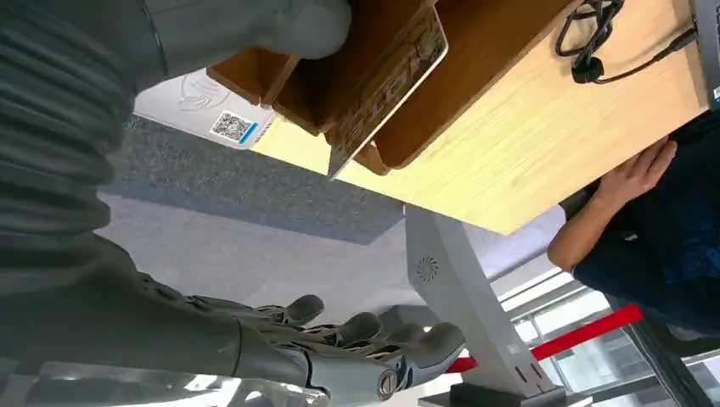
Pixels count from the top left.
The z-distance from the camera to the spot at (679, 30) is 33 cm.
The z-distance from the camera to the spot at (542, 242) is 273 cm.
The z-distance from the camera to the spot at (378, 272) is 259 cm.
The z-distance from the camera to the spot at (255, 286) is 226 cm.
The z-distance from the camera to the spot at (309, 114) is 15 cm.
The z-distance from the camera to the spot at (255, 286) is 227 cm.
